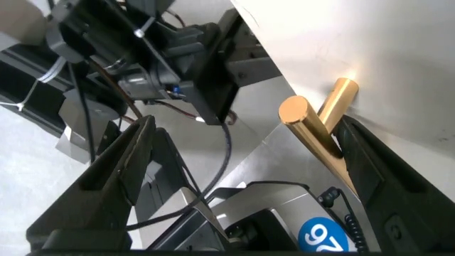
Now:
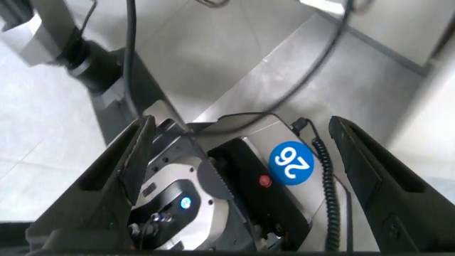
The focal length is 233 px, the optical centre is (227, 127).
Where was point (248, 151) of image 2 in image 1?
[276, 223]
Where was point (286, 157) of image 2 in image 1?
[316, 236]
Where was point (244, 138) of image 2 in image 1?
[272, 209]
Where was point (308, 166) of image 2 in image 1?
[341, 249]
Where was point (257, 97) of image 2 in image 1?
[290, 153]
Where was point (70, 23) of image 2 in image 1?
[109, 127]
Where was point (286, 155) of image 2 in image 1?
[317, 233]
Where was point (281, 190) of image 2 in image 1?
out of view
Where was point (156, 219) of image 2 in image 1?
out of view
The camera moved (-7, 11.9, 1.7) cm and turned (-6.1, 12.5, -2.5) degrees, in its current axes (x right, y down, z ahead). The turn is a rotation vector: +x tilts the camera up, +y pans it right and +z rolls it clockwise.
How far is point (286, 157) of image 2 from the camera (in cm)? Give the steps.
Match in image 1: (316, 236)
Lens distortion: small
Without the rotation = (316, 236) rotated by (6.1, -12.5, 2.5) degrees = (255, 205)
Shift in y = 205 − 157 = 48 px
Pixels from centre = 205 − 127 = 78 px
Depth = (focal length × move down − pixels from centre × move ahead) ÷ shift = (233 × 11.9 − 78 × 1.7) ÷ 48 = (2772.7 − 132.6) ÷ 48 = 2640.1 ÷ 48 = 55.0 cm
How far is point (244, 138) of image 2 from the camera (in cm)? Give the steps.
Match in image 1: (272, 209)
Lens distortion: small
Without the rotation = (272, 209) rotated by (6.1, -12.5, 2.5) degrees = (217, 182)
Shift in y = 182 − 138 = 44 px
Pixels from centre = 182 − 127 = 55 px
Depth = (focal length × move down − pixels from centre × move ahead) ÷ shift = (233 × 11.9 − 55 × 1.7) ÷ 44 = (2772.7 − 93.5) ÷ 44 = 2679.2 ÷ 44 = 60.9 cm
